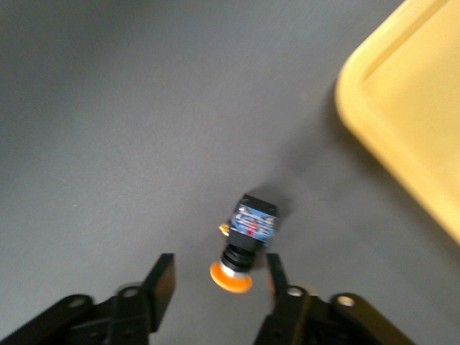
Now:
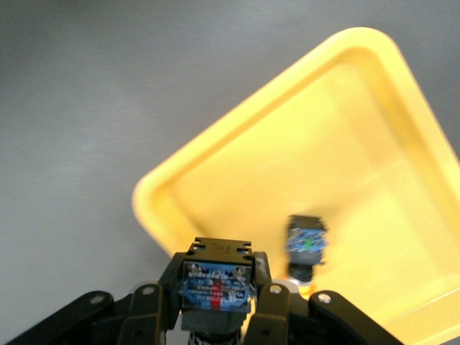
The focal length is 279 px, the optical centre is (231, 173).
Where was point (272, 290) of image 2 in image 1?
on the gripper
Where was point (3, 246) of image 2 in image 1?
[134, 212]
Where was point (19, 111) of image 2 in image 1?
[156, 24]
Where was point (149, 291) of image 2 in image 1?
on the gripper
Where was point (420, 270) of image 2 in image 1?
out of view
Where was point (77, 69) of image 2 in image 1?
out of view
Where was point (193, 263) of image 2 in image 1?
moved
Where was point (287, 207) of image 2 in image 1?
out of view
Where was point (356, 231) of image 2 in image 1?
out of view
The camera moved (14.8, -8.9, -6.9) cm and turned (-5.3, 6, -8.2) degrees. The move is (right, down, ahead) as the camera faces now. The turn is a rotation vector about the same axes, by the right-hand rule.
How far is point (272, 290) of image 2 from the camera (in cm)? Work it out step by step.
Match in image 1: it moves with the camera, so can't triangulate
Depth ≈ 11.6 cm
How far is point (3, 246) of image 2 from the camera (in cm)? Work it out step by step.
Match in image 1: (134, 212)
Lens distortion: small
Without the rotation = (134, 212) rotated by (5.3, -6, 8.2) degrees = (98, 170)
Parallax in x = 98 − 3 = 95 px
Pixels from centre = 98 − 231 = -133 px
Depth = (focal length × move right − pixels from centre × move ahead) ÷ parallax = (279 × 14.8 − (-133) × (-6.9)) ÷ 95 = (4129.2 − 917.7) ÷ 95 = 3211.5 ÷ 95 = 33.8 cm
